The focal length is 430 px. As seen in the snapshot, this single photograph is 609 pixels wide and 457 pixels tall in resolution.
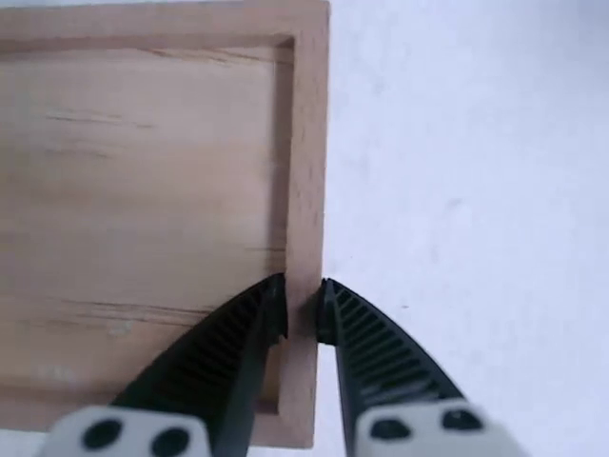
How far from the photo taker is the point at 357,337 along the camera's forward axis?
10.5 cm

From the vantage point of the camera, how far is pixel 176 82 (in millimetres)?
144

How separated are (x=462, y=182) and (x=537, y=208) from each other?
0.107 ft

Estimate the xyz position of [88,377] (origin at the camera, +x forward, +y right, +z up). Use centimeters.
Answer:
(13.8, -7.2, -4.8)

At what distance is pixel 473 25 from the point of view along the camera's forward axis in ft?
0.54

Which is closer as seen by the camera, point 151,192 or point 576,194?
point 151,192

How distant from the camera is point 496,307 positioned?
0.540 ft

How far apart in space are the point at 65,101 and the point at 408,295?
0.14 metres

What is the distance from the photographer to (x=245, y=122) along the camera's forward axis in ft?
0.48

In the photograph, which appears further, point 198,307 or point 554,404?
point 554,404

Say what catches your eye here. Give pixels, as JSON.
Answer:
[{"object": "tray", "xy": [306, 143]}]

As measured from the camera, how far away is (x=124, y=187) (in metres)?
0.14

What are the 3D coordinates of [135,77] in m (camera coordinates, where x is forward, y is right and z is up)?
(0.144, -0.059, 0.050)

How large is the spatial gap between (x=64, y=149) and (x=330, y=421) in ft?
0.42

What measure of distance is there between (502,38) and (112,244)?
0.526ft

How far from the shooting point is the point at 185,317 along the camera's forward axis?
0.14 metres

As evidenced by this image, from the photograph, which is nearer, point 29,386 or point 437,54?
point 29,386

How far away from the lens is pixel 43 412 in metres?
0.13
